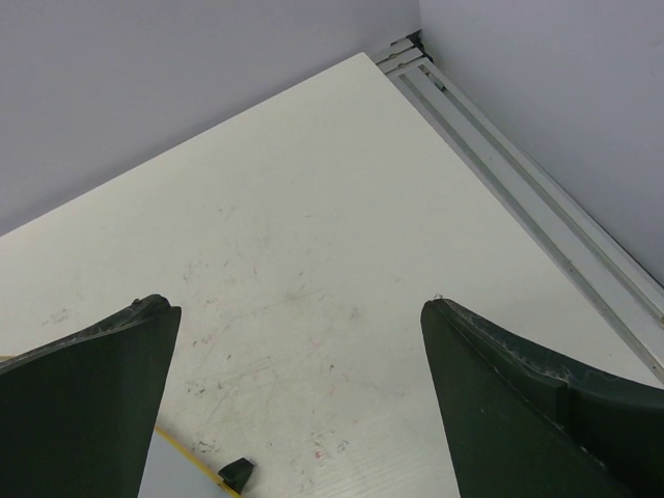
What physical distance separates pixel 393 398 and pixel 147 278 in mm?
322

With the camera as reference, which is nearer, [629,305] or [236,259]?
[629,305]

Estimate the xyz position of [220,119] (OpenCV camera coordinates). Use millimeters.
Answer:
(-168, -193, 664)

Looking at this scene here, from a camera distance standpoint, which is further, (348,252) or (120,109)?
(120,109)

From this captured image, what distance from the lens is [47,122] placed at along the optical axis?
0.57m

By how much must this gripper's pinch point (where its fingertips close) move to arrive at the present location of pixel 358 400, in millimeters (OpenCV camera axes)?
(33, 112, 239)

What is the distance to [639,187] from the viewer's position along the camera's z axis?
1.301ft

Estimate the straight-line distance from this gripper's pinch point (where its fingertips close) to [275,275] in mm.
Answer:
337

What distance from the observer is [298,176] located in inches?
21.79

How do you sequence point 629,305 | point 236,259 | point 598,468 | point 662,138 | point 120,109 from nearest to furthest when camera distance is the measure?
point 598,468, point 662,138, point 629,305, point 236,259, point 120,109

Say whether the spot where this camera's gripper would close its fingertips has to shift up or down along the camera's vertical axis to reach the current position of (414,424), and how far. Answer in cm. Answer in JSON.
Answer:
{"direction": "down", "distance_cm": 12.4}

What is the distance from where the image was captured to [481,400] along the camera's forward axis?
3.98 inches

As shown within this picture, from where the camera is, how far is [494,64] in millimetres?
526

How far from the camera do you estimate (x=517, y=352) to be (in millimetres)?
94

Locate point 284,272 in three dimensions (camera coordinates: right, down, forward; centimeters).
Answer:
(-5.1, 2.5, 48.0)

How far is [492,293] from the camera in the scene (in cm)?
41.0

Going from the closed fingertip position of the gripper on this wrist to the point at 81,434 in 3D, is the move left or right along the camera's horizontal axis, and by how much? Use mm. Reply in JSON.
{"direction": "left", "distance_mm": 37}

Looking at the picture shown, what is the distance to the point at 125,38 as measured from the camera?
21.06 inches

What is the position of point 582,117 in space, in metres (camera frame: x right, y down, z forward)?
(0.231, -0.121, 0.426)

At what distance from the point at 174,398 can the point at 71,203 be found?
38.5 centimetres

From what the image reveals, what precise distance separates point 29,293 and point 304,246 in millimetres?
379

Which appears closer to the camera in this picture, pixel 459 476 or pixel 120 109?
pixel 459 476

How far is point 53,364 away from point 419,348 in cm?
35.0

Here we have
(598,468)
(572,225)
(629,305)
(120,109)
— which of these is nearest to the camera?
(598,468)

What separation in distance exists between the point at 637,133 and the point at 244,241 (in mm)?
387

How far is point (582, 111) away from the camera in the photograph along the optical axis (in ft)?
1.38

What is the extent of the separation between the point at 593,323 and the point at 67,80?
63.2 centimetres
